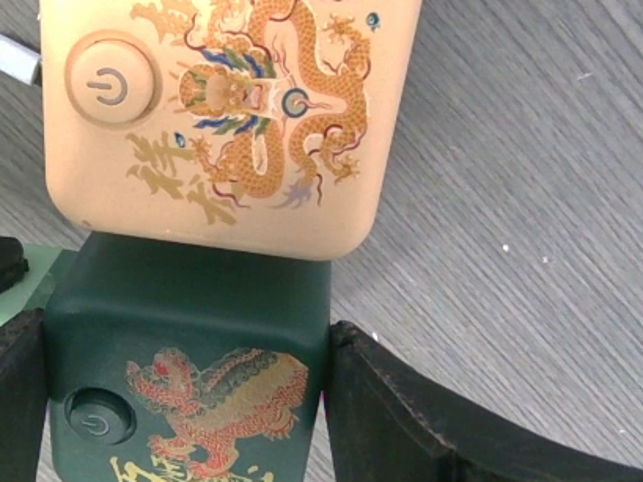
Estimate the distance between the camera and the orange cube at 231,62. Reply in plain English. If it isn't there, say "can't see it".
10.0 centimetres, roughly.

